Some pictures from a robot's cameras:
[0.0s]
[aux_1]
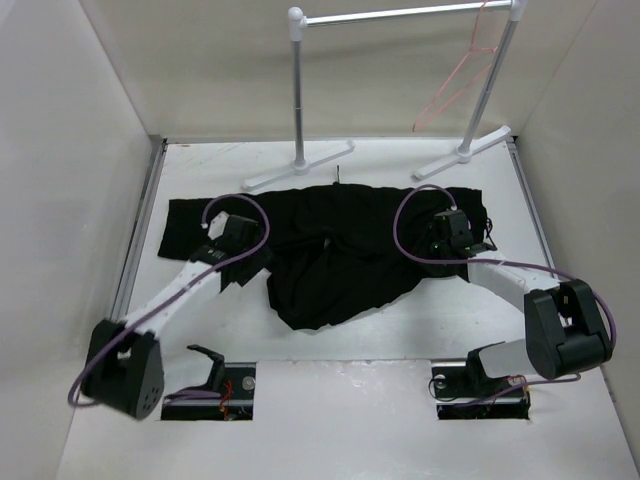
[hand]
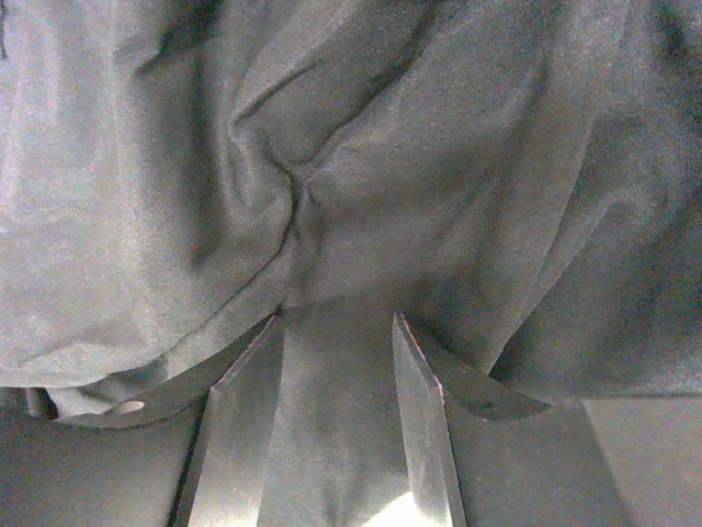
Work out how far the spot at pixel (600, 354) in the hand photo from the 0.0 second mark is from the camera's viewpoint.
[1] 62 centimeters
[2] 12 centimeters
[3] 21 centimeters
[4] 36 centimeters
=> [2] 12 centimeters
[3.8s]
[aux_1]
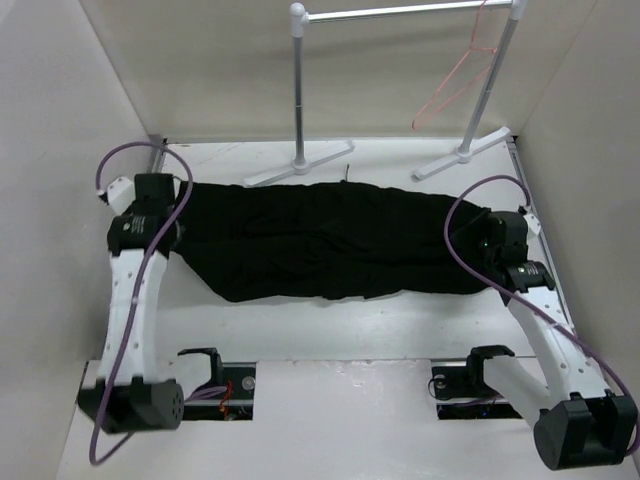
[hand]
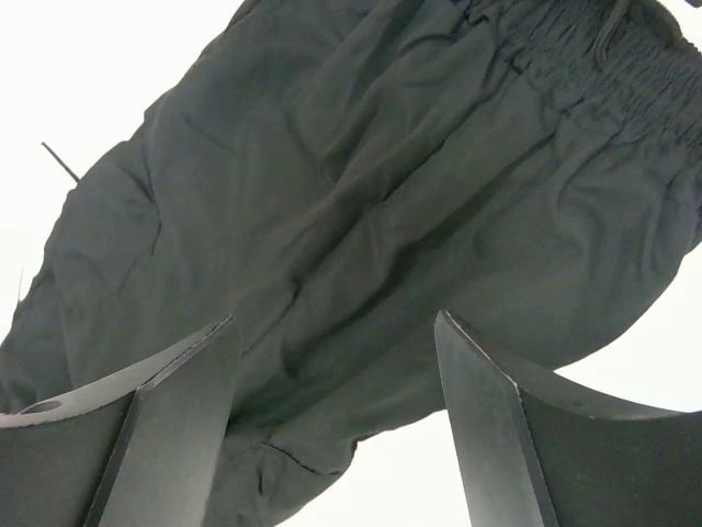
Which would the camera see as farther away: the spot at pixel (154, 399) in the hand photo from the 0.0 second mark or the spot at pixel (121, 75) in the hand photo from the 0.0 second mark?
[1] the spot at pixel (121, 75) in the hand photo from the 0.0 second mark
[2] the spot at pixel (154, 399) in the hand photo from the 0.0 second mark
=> [1] the spot at pixel (121, 75) in the hand photo from the 0.0 second mark
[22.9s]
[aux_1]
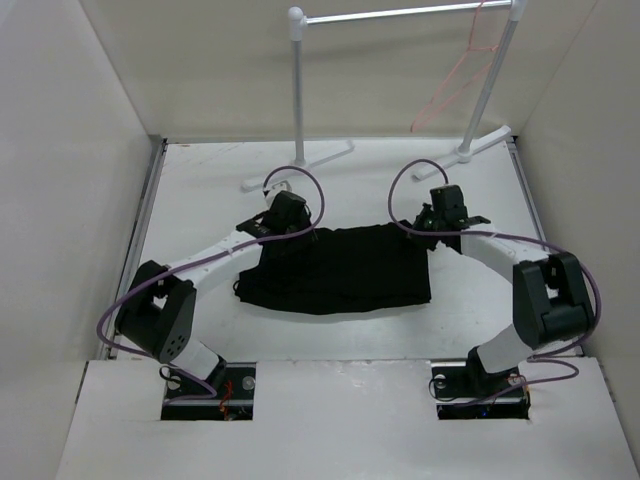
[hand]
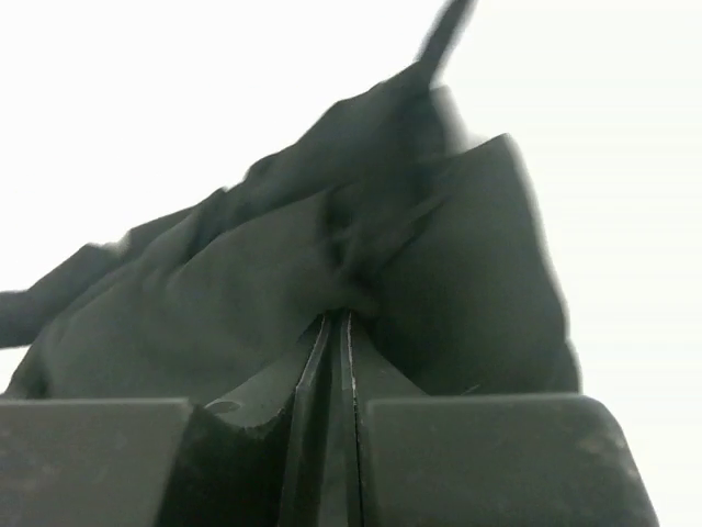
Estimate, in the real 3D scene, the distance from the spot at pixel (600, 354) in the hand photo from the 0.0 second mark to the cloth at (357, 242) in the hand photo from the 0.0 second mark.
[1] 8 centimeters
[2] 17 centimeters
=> [1] 8 centimeters
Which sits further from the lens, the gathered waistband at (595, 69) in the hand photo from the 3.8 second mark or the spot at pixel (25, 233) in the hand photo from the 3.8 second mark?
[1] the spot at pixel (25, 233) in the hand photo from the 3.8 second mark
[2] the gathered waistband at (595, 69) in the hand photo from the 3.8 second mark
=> [1] the spot at pixel (25, 233) in the hand photo from the 3.8 second mark
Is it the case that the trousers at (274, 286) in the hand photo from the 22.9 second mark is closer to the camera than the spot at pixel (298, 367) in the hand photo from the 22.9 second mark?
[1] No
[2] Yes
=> [1] No
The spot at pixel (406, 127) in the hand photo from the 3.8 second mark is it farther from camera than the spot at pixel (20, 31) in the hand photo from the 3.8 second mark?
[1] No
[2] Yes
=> [1] No
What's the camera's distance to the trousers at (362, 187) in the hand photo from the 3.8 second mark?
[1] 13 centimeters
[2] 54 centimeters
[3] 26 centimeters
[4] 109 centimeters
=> [3] 26 centimeters
